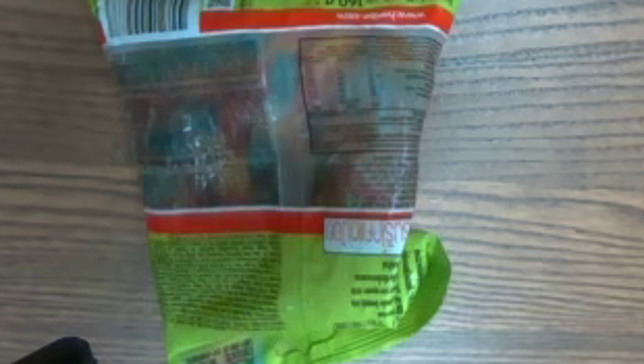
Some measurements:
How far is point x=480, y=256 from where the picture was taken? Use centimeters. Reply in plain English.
From the look of it, point x=480, y=256 is 30.8 cm from the camera.
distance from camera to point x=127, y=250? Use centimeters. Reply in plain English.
The distance from the camera to point x=127, y=250 is 30.9 cm.
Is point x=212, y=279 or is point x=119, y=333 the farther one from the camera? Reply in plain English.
Comparing point x=212, y=279 with point x=119, y=333, the object at greater depth is point x=119, y=333.
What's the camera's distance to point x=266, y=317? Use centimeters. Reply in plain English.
The z-distance from the camera to point x=266, y=317 is 27.0 cm.
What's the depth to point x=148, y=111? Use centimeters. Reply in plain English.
The photo places point x=148, y=111 at a depth of 27.2 cm.
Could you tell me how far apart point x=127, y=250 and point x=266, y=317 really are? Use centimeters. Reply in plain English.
The 3D distance between point x=127, y=250 and point x=266, y=317 comes to 7.6 cm.
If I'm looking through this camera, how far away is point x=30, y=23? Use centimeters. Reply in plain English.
The distance from the camera to point x=30, y=23 comes out to 28.3 cm.
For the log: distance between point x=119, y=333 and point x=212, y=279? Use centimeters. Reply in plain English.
Going straight from point x=119, y=333 to point x=212, y=279 covers 6.9 cm.
